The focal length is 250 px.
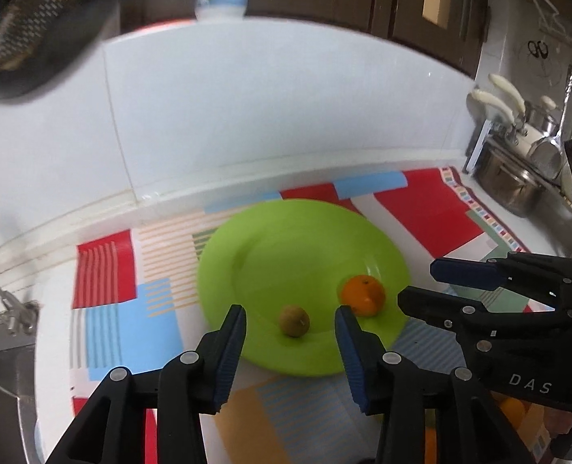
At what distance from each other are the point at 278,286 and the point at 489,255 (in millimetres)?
342

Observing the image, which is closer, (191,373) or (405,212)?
(191,373)

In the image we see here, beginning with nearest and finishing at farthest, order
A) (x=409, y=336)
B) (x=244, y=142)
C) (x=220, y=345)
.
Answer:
1. (x=220, y=345)
2. (x=409, y=336)
3. (x=244, y=142)

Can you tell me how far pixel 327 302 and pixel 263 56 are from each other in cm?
27.2

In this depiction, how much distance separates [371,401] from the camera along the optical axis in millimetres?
61

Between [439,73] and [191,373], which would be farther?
[439,73]

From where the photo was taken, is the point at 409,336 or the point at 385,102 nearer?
the point at 409,336

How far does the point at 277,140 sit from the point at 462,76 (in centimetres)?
41.8

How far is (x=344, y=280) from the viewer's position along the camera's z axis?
251 millimetres

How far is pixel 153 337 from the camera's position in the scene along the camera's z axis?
0.636ft

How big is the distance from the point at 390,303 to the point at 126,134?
13.00 inches

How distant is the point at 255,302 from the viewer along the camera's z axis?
0.23 metres

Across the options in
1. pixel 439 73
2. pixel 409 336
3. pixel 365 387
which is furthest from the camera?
pixel 439 73

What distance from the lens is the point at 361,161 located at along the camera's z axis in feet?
1.23

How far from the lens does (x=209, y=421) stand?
14.5cm

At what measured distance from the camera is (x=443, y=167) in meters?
0.46

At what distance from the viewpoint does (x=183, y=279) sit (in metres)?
0.25

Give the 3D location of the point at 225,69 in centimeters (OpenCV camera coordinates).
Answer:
(-6.6, -17.6, 22.0)

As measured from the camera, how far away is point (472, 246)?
0.31 metres

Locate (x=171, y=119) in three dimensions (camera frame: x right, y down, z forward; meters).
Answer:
(-0.125, -0.125, 0.233)

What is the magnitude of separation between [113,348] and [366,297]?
0.796 ft

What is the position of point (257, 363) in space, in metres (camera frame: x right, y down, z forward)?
(-0.022, 0.100, 0.170)

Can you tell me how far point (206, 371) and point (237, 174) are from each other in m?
0.27
